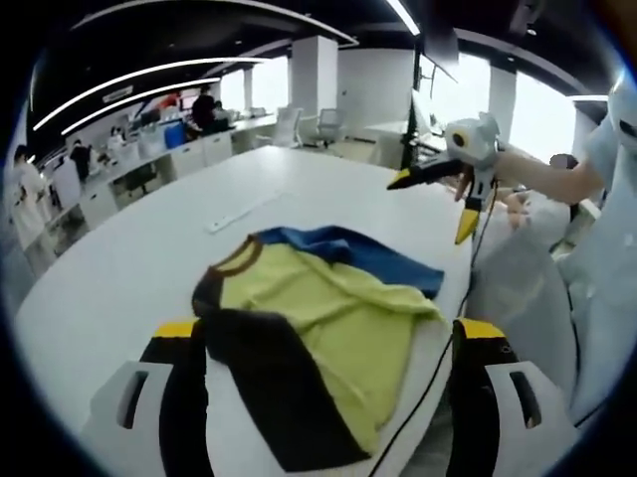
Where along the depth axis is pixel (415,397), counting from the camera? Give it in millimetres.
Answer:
194 millimetres
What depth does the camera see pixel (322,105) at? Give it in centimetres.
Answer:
381.0 centimetres
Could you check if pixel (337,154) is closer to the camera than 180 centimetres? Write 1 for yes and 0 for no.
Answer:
0
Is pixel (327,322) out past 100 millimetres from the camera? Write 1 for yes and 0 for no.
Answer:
1
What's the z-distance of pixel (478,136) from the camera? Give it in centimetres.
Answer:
21.2 centimetres
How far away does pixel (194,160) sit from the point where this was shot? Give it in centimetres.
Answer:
189.6 centimetres
